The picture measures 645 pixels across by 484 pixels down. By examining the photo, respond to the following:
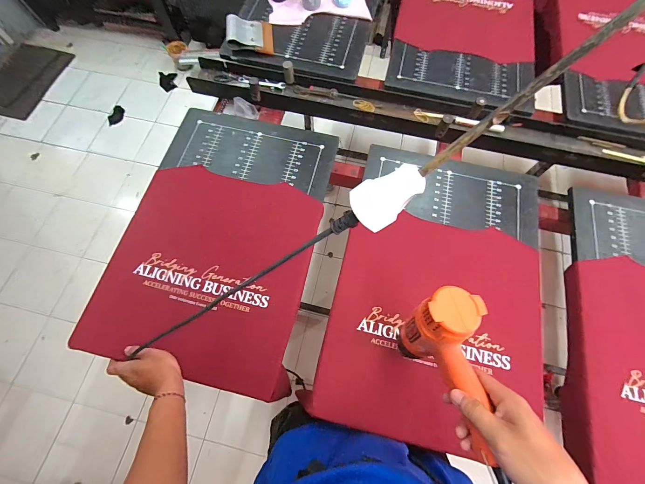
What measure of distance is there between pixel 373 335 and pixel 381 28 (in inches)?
94.00

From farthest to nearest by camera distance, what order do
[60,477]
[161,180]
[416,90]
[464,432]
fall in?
[60,477]
[416,90]
[161,180]
[464,432]

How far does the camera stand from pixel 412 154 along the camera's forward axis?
704 millimetres

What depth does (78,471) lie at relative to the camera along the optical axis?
1308mm

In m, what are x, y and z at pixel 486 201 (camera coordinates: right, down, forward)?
(0.379, -0.094, 0.658)

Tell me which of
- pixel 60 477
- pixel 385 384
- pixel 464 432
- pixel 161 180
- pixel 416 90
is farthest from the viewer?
pixel 60 477

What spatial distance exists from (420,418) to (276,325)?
0.999 ft

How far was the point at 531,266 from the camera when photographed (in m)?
0.577

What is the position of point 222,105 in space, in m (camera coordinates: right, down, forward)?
(-0.292, -0.396, 0.825)

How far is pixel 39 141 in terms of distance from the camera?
6.253 feet

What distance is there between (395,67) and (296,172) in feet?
1.468

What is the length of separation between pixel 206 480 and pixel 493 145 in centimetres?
161.0

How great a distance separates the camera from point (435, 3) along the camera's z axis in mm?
942

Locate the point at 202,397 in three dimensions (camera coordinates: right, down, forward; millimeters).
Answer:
(-560, 730, 1332)

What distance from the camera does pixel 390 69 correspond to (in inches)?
32.03

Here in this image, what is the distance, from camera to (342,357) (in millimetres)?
544

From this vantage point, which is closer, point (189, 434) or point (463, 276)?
point (463, 276)

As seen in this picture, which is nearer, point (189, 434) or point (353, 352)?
point (353, 352)

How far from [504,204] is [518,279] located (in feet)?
0.607

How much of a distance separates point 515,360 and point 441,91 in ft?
2.251

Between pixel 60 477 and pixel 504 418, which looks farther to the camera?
pixel 60 477

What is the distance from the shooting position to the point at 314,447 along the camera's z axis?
1.490 feet

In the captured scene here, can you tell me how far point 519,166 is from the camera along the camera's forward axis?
1777 mm
